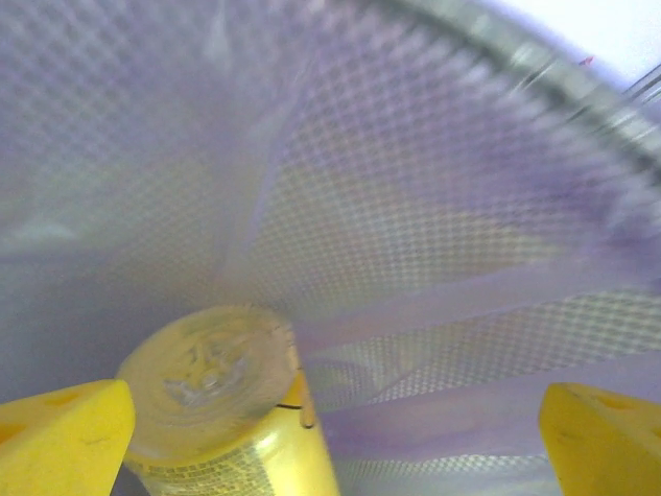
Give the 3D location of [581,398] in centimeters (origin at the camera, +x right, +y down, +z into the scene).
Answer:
(4.9, 3.0, 8.0)

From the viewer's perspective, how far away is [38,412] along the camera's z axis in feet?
0.241

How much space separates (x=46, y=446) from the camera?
0.068 metres

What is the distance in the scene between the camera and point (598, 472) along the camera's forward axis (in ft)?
0.246

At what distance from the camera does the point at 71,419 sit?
7.4cm

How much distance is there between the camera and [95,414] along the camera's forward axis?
0.266ft

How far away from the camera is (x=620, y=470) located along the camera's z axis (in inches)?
2.73

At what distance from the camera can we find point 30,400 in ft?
0.261

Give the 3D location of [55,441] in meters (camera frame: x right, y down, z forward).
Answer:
(-0.047, 0.033, 0.070)

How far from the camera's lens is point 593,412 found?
0.248ft

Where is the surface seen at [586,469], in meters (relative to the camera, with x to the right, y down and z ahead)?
(0.049, 0.043, 0.078)

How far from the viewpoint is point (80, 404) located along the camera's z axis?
0.254ft
